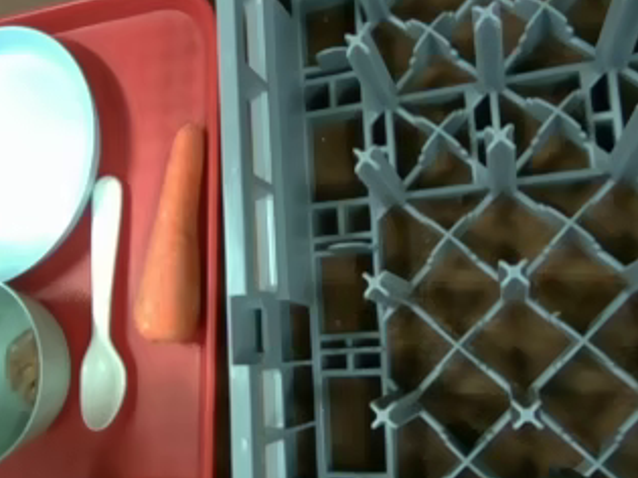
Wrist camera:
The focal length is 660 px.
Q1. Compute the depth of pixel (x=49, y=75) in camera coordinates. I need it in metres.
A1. 0.44 m.

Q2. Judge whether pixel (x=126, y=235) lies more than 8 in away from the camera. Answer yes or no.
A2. Yes.

